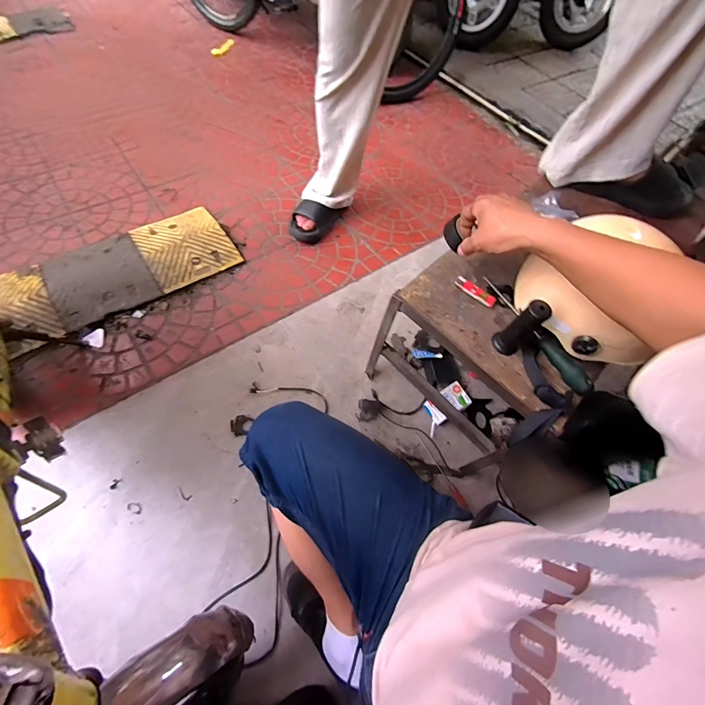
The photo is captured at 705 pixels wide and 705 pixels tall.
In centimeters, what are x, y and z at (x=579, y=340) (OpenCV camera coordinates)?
(36.2, -1.9, 55.8)

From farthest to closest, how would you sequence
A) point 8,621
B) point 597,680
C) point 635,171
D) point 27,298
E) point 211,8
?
point 211,8, point 27,298, point 635,171, point 8,621, point 597,680

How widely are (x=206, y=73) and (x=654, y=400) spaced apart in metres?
2.096

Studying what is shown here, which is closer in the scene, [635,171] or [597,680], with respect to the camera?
[597,680]

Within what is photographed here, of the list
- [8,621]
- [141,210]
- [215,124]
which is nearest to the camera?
[8,621]

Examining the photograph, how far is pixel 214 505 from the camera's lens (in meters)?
0.773

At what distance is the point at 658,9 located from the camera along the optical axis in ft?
1.767

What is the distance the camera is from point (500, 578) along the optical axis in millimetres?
297

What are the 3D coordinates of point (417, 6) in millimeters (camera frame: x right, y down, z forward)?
(345, -1828, 1858)

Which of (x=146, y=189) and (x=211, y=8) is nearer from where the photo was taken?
(x=146, y=189)

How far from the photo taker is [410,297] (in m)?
0.627

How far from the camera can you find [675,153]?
1.241 metres

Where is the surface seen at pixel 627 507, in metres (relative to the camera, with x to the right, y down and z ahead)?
(0.198, 0.111, 0.253)

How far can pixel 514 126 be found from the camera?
157.3 cm

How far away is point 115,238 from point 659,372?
4.256ft

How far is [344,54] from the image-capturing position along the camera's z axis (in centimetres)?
76.6

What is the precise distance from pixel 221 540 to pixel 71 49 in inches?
89.50

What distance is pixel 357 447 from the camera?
0.549 m

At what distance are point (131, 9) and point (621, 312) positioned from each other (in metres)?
2.872

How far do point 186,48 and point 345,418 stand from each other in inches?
81.16

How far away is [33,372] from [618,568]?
1139mm

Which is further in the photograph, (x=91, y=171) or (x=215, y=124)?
(x=215, y=124)

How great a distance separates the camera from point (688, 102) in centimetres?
181.2
